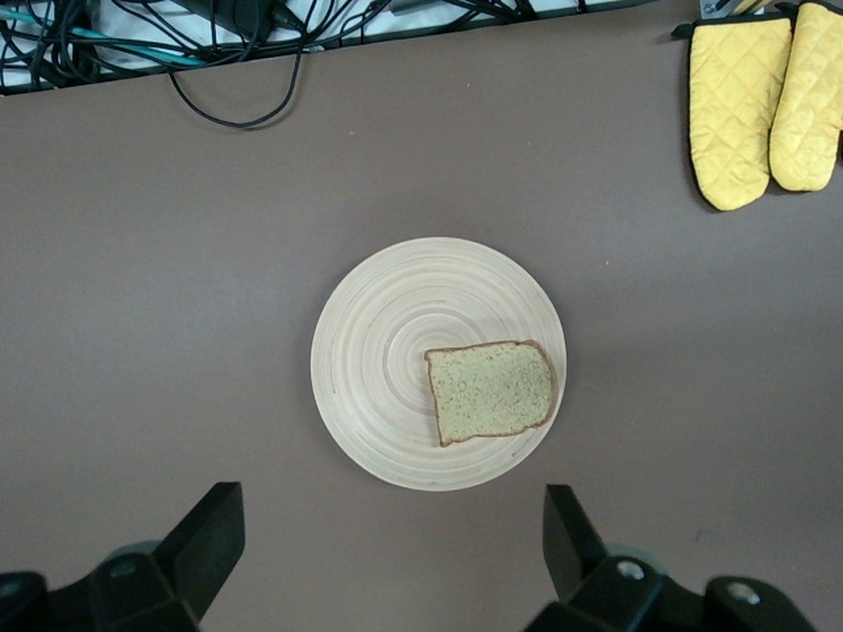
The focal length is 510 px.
Prompt: What would you say the width of the plate is? (in mm) No need to be exact.
Response: 305mm

Prompt: Give the depth of the plate relative to the camera. (in mm) No need to be exact.
Response: 619mm

